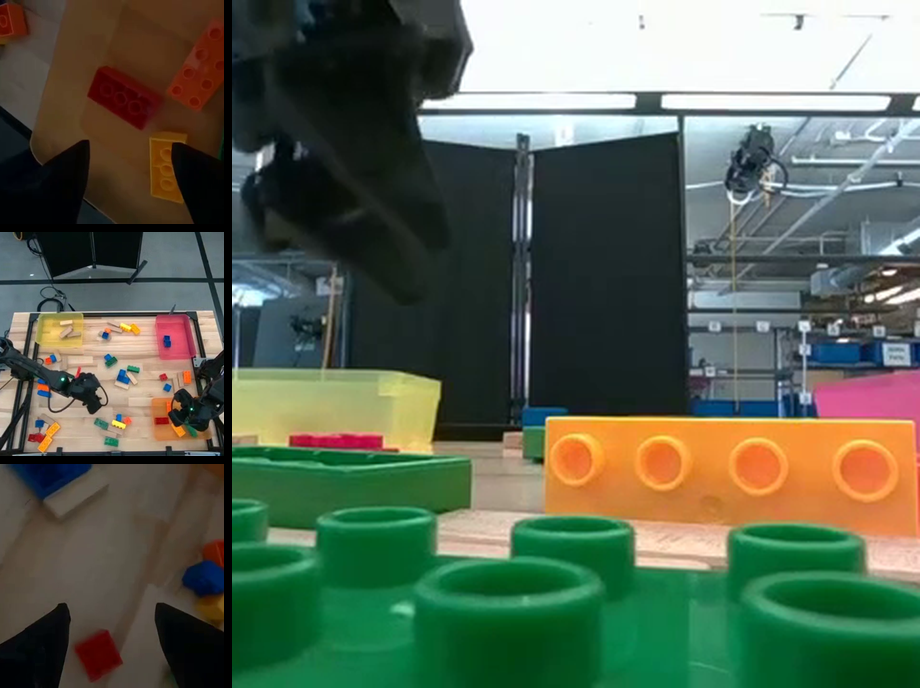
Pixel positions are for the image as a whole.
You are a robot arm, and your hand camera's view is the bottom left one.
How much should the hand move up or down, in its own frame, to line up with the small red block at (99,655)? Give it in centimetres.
down 6.4

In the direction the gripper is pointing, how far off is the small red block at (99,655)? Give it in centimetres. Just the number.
4.1

